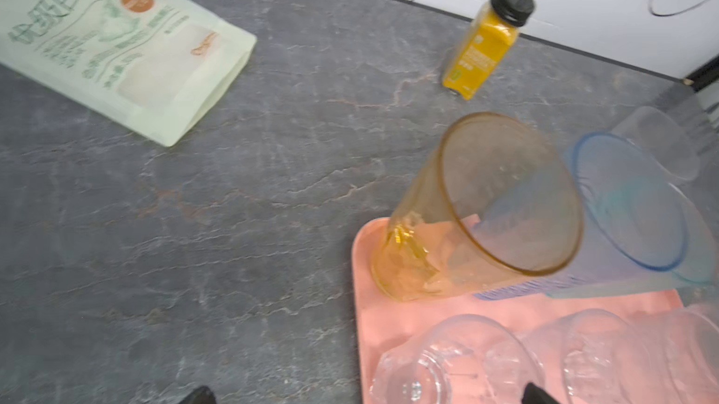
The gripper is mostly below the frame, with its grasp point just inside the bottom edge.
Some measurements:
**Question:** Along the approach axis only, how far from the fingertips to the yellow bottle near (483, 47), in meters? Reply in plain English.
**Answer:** In the pointing direction, the distance still to close between the jaws and the yellow bottle near (483, 47) is 0.303 m.

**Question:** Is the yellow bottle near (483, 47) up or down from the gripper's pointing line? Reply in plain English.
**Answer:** For pointing at the yellow bottle near (483, 47), the required vertical shift in the gripper's own frame is up.

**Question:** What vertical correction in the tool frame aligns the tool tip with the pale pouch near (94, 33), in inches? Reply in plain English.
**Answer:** The gripper's vertical error to the pale pouch near (94, 33), expressed in its own frame, is 4.0 in up.

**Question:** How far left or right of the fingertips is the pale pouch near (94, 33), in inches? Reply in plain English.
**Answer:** The arm's lateral step to align the jaws with the pale pouch near (94, 33) is 8.6 in left.

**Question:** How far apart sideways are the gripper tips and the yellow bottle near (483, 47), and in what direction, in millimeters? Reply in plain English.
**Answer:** The TCP must translate sideways to align with the yellow bottle near (483, 47), by 121 mm right.

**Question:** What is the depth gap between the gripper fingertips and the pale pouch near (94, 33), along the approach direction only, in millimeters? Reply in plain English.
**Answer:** The remaining forward travel before the fingers are even with the pale pouch near (94, 33) is 230 mm.

